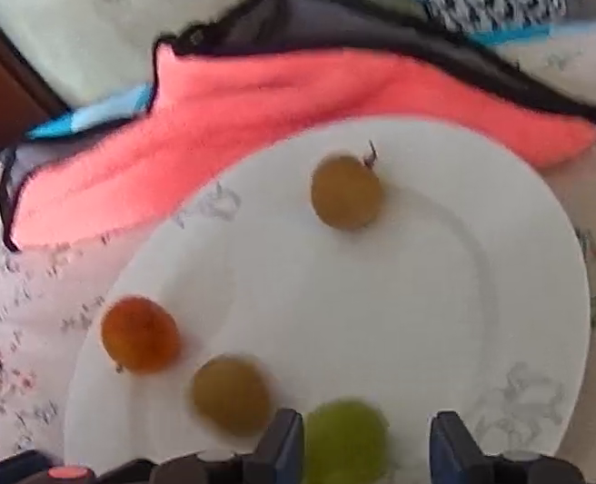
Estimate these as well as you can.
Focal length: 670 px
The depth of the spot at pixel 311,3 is 0.333 meters.
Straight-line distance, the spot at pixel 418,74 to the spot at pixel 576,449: 0.165 meters.
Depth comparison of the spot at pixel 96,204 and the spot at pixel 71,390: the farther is the spot at pixel 96,204.
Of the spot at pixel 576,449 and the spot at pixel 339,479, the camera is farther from the spot at pixel 576,449.
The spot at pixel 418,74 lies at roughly 0.273 meters from the camera.
